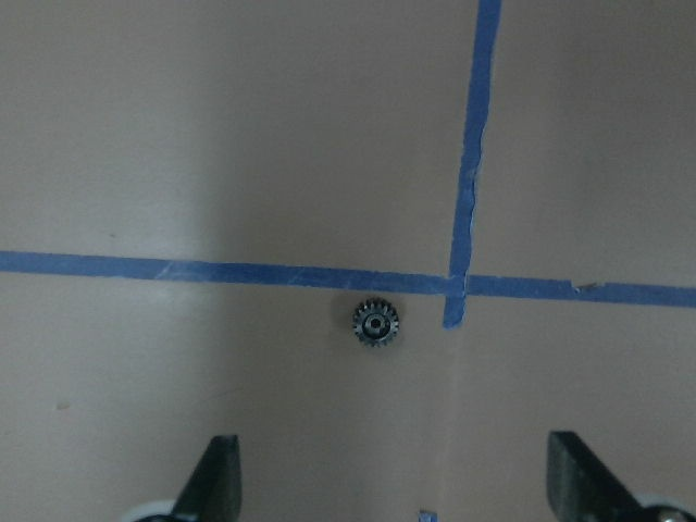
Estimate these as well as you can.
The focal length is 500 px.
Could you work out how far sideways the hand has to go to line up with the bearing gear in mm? 1 to the left
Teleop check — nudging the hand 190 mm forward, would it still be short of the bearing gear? No
